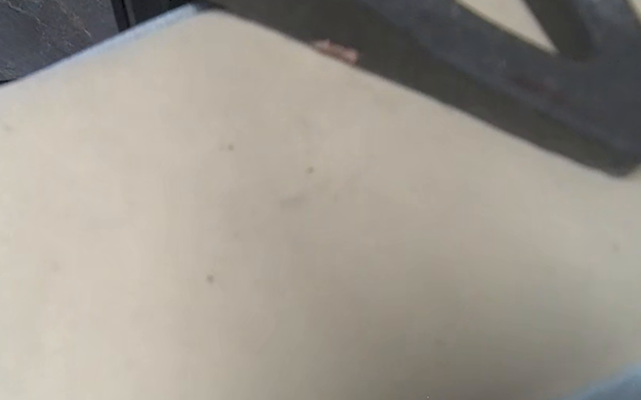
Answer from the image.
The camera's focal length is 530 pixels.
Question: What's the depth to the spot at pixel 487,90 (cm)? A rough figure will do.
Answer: about 9 cm

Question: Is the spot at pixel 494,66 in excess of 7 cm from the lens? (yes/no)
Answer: yes

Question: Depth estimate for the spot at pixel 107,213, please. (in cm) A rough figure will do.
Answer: about 7 cm

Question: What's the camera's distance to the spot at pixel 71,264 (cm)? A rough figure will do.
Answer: about 7 cm

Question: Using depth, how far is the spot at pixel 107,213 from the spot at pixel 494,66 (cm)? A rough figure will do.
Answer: about 6 cm

